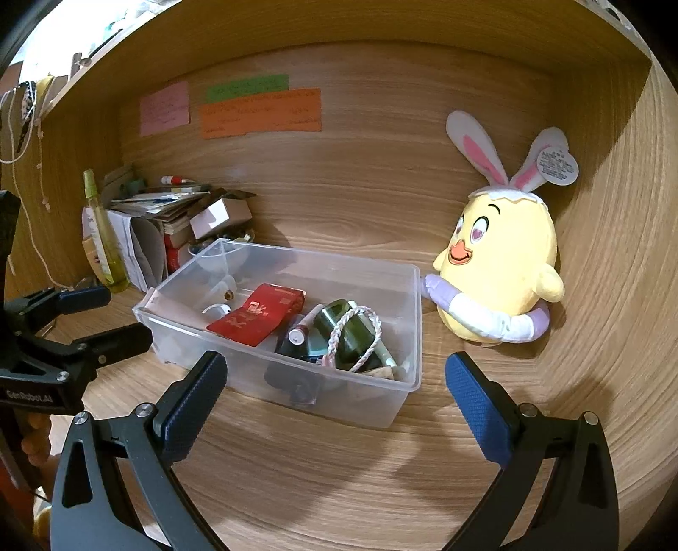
1. Say whether pixel (x=449, y=261) is located less than 40 cm from the camera that shot this.
1: Yes 2: No
1: Yes
2. How far off is pixel (x=448, y=224) from whoever took this picture?
1: 34.3 cm 2: 13.0 cm 3: 8.0 cm 4: 21.1 cm
1: 34.3 cm
3. How much greater is the camera distance to pixel (x=396, y=204) than to pixel (x=317, y=410)?
1: 14.5 cm 2: 30.9 cm
1: 14.5 cm
4. camera distance: pixel (x=298, y=214) less than pixel (x=206, y=360)?
1: Yes 2: No
2: No
5. How far is pixel (x=124, y=235) from me, looking through this camera?
1: 17.4 cm 2: 48.1 cm 3: 28.9 cm 4: 80.1 cm
3: 28.9 cm
6. Checking: how far is pixel (x=449, y=261) from pixel (x=206, y=360)?
1: 14.5 cm 2: 8.1 cm 3: 45.8 cm 4: 25.8 cm
4: 25.8 cm
